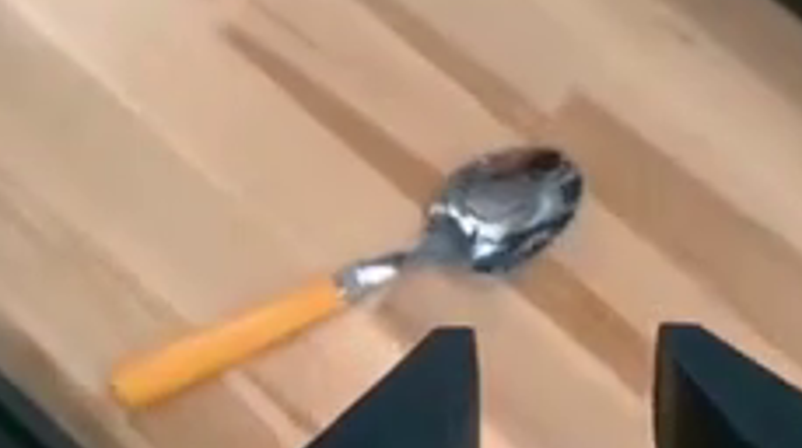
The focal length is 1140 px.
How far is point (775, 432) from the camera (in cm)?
8.2
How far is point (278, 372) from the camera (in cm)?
42.3
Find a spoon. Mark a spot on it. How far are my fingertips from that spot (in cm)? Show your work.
Where the fingertips would meet: pixel (580, 372), depth ≈ 10.9 cm
Spoon: pixel (506, 204), depth ≈ 40.4 cm
Ahead = object depth − fingertip depth = 40.4 − 10.9 = 29.5 cm
Right of the fingertips ≈ 0.2 cm
Down from the fingertips ≈ -0.9 cm
Total distance = √(ahead² + right² + down²) = √(29.5² + 0.2² + (-0.9)²) = 29.5 cm
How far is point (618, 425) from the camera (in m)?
0.408
